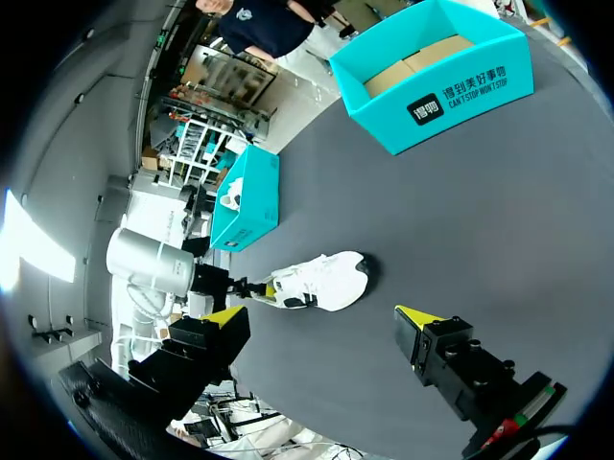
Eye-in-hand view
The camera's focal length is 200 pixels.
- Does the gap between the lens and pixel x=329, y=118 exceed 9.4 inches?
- Yes
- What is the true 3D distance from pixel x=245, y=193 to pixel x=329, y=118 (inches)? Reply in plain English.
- Around 13.9 inches.
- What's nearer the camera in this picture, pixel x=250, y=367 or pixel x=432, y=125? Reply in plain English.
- Should be pixel x=432, y=125.
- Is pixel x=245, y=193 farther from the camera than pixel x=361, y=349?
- Yes
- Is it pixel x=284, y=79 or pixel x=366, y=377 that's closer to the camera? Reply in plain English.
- Closer: pixel x=366, y=377
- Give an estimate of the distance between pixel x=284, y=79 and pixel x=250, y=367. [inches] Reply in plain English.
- 190.3 inches or so.
